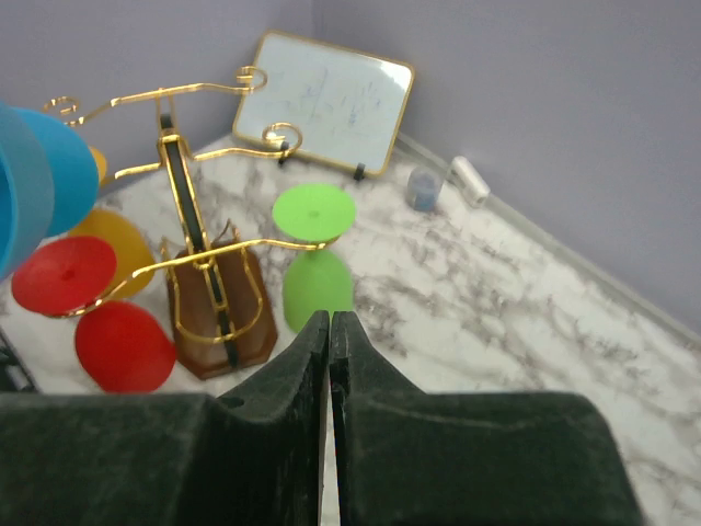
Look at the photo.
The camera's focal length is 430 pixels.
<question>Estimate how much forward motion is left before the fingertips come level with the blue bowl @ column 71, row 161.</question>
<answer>About 124 mm, forward only.</answer>
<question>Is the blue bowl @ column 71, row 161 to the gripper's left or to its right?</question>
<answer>My answer: left.</answer>
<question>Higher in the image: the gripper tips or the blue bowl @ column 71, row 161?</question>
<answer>In the image, the blue bowl @ column 71, row 161 appears higher than the gripper tips.</answer>
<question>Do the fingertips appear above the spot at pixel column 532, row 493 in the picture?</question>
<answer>Yes.</answer>
